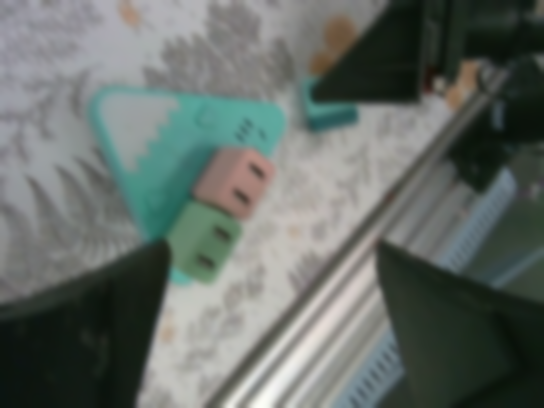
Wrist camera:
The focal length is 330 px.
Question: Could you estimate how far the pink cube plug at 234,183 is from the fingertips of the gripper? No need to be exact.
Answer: 6 cm.

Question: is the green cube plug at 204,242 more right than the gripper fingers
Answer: No.

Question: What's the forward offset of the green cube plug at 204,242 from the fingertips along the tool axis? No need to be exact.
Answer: 2 cm.

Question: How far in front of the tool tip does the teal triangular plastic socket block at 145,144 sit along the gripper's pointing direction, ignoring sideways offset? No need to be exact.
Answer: 8 cm.

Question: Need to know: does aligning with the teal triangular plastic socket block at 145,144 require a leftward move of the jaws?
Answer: Yes.

